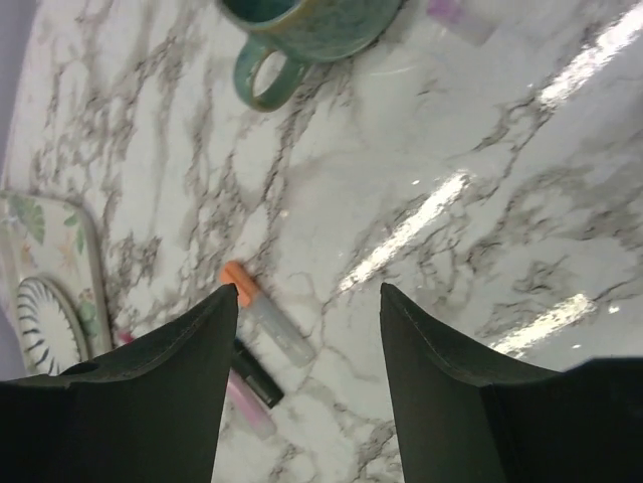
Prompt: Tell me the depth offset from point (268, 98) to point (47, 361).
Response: That's about 40.9 centimeters.

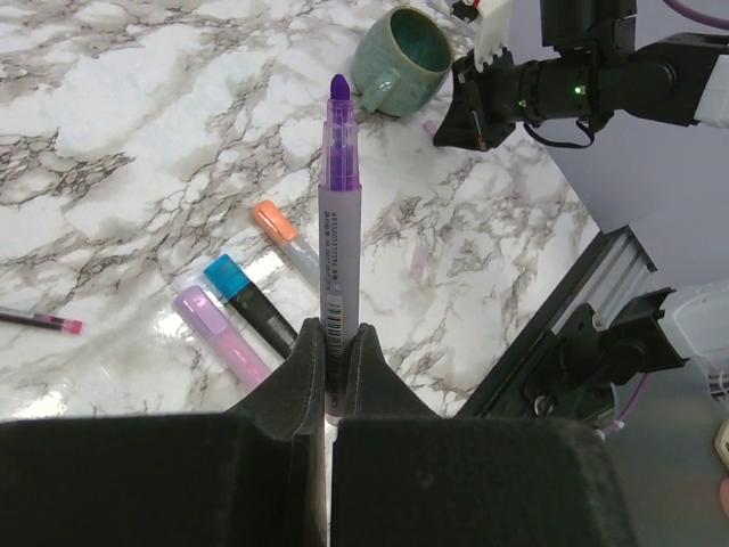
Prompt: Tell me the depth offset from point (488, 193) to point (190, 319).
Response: That's about -24.3 centimeters.

